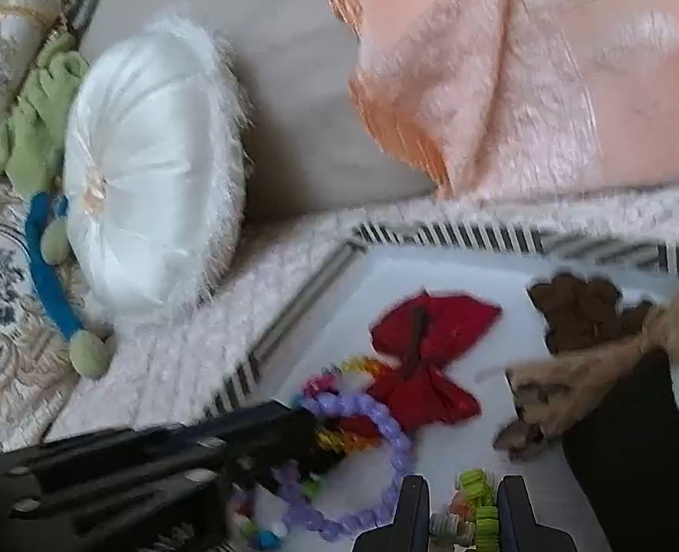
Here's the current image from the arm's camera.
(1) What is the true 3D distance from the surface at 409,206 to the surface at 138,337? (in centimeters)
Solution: About 38.7 centimeters.
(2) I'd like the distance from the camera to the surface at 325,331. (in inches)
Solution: About 13.3 inches.
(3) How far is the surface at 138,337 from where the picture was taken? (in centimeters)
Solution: About 59.2 centimeters.
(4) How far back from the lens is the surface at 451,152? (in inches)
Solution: About 14.8 inches.
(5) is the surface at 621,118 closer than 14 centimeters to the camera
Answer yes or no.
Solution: No.
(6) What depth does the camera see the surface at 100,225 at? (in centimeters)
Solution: About 54.2 centimeters.
